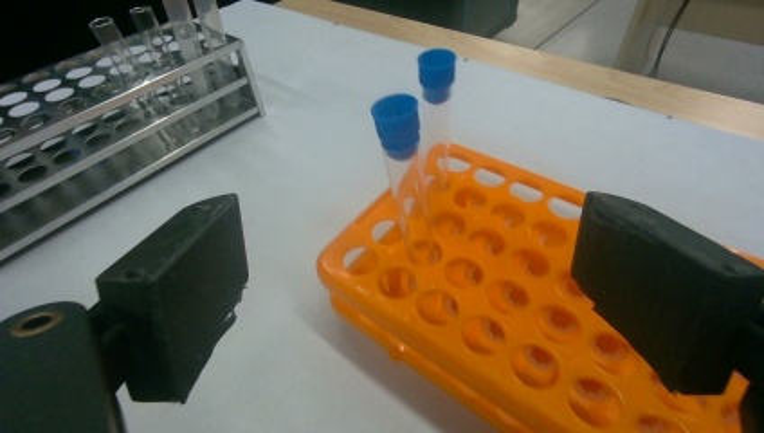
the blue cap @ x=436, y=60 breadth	1.4 cm
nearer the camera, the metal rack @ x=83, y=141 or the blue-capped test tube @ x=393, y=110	the blue-capped test tube
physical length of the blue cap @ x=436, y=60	2.2 cm
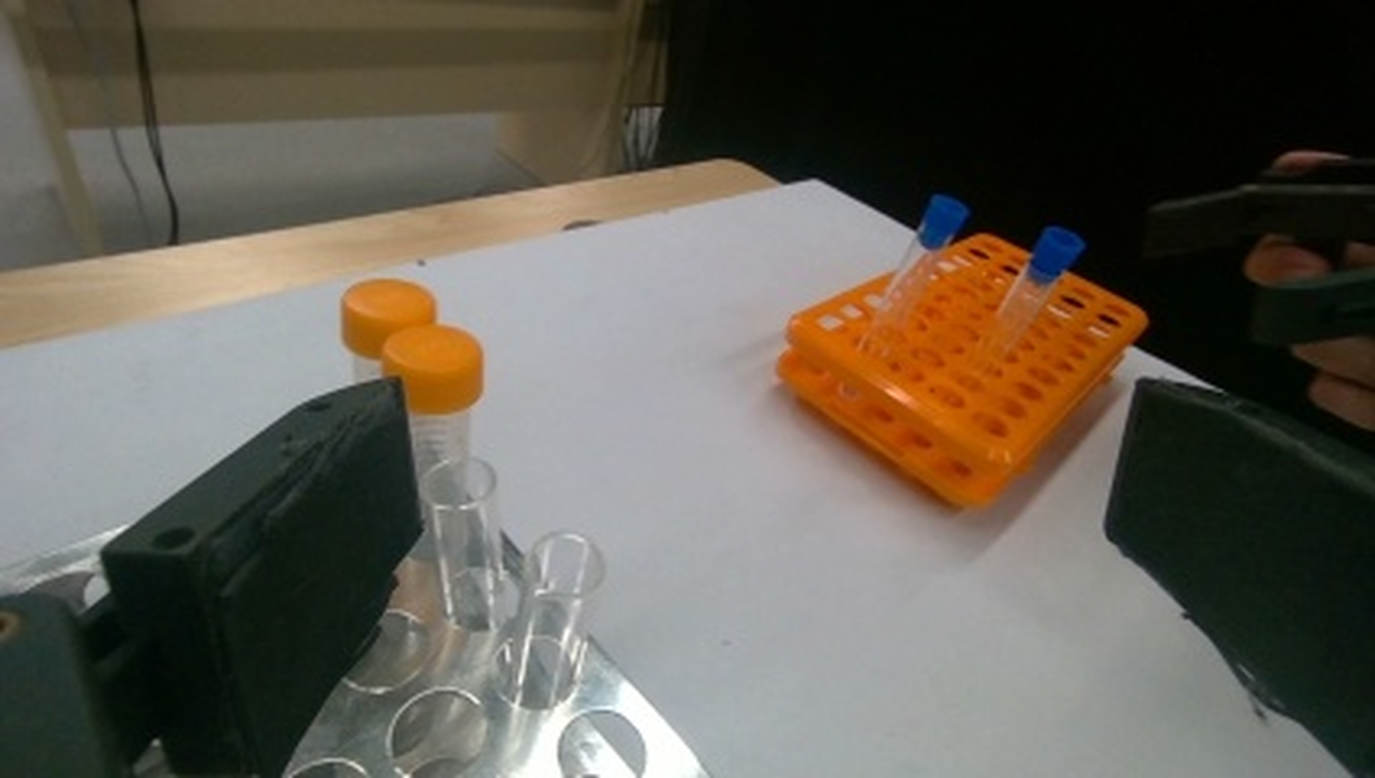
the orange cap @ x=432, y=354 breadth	1.9 cm
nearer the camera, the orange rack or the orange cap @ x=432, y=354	the orange cap
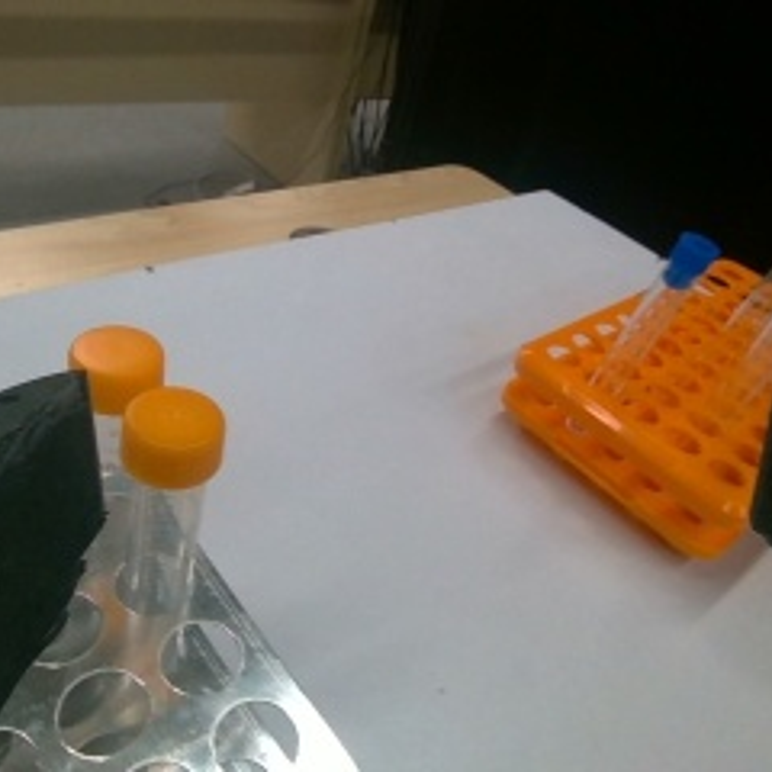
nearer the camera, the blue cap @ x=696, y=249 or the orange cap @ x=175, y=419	the orange cap
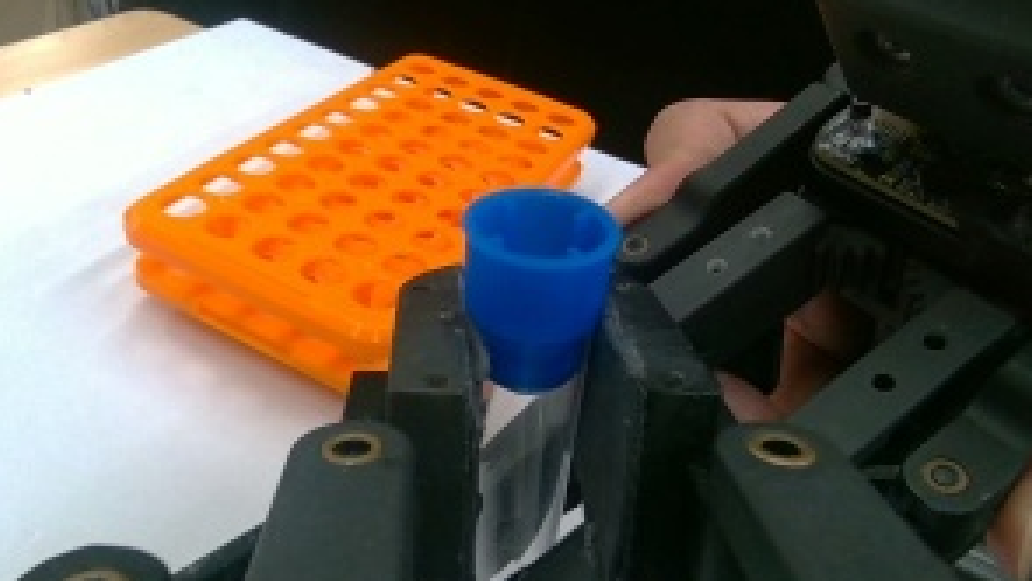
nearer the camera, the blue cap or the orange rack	the blue cap
